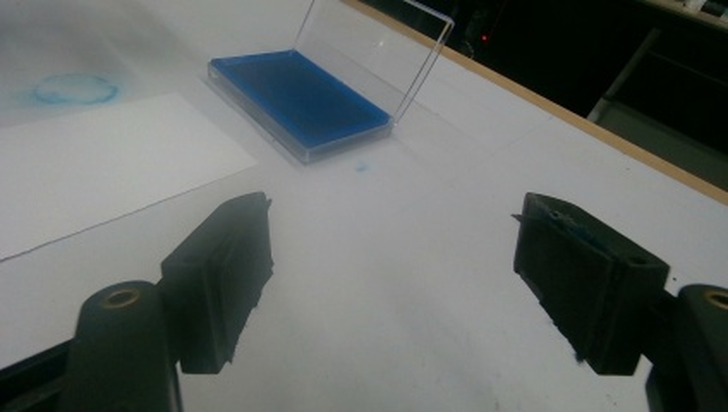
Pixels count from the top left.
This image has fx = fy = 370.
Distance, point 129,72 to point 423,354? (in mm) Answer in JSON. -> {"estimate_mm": 298}
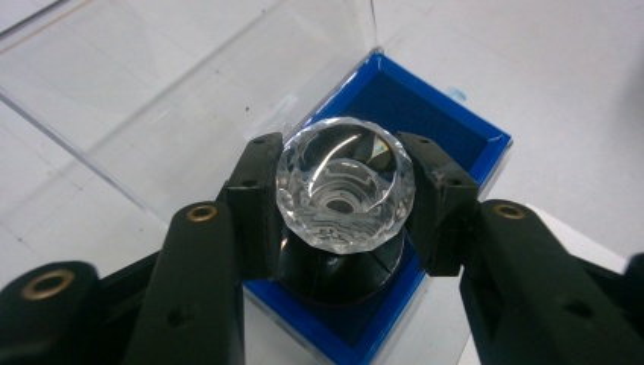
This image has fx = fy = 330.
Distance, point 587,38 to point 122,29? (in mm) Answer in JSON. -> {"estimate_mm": 293}
